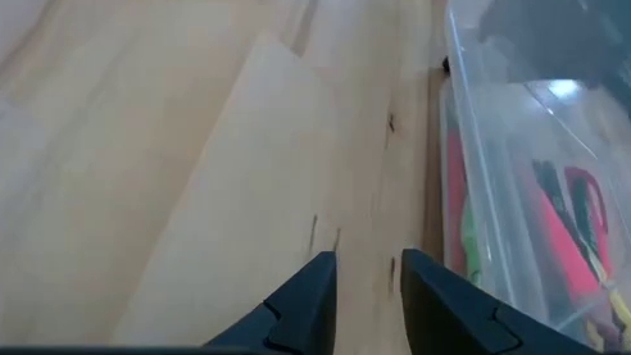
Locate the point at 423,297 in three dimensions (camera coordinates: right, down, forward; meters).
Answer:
(0.022, 0.025, 0.083)

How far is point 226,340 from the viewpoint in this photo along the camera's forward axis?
0.201ft

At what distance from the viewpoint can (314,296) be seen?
0.076m

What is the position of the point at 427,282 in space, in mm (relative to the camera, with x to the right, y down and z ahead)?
(23, 21, 82)

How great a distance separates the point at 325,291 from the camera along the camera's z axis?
0.079m

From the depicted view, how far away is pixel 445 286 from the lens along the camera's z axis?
0.080m

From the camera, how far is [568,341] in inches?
2.26

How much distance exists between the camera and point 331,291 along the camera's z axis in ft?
0.278

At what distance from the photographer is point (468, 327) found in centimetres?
6.3

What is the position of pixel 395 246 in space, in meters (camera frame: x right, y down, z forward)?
(0.032, 0.027, 0.161)

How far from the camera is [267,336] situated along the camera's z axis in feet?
0.202

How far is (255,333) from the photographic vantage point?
2.47 inches
